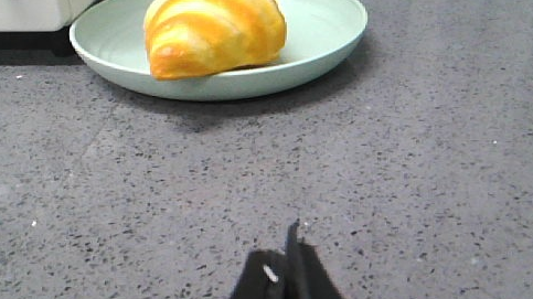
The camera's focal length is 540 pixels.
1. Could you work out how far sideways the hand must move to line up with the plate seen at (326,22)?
34 millimetres to the right
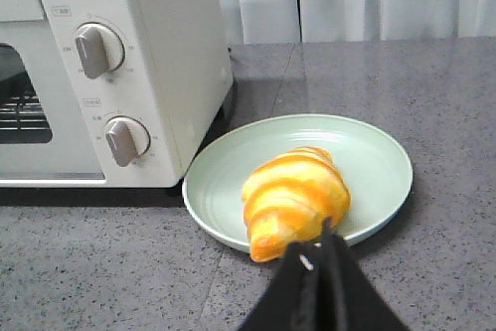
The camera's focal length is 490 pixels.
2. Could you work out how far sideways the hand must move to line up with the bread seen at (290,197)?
17 millimetres to the left
